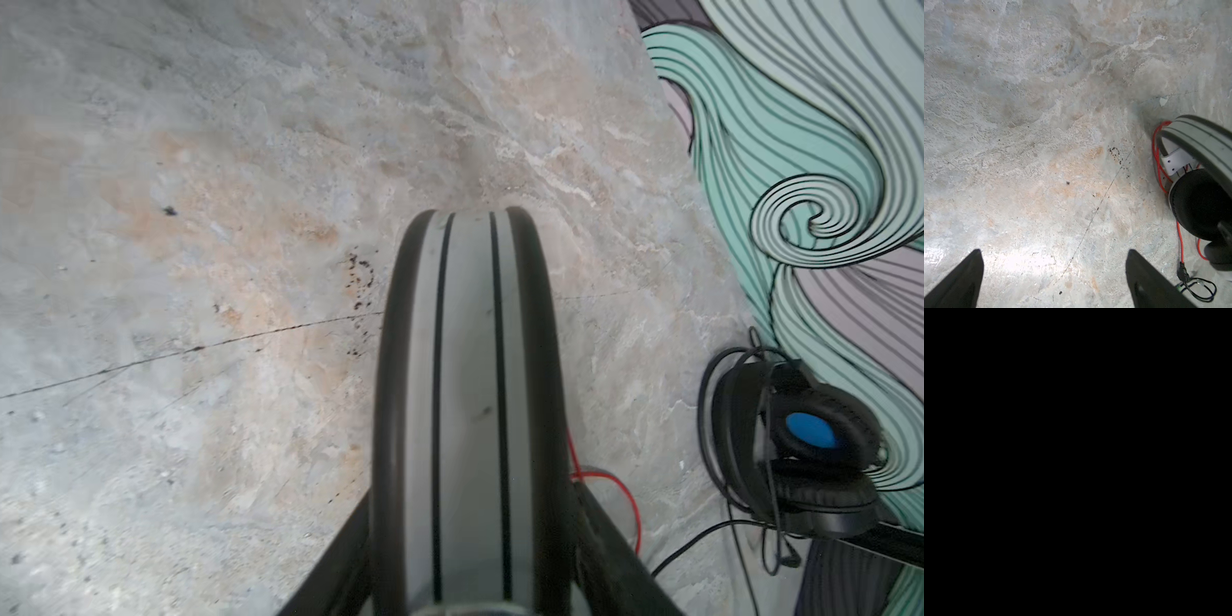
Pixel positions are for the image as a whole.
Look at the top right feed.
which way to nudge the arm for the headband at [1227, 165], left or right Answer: Right
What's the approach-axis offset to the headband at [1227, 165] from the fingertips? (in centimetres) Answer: 7.4 centimetres
